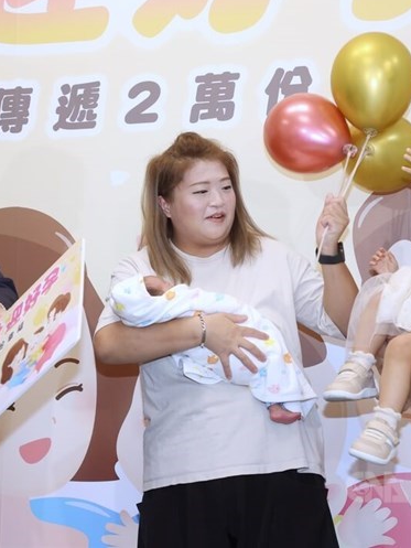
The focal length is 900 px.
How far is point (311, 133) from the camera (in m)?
2.520
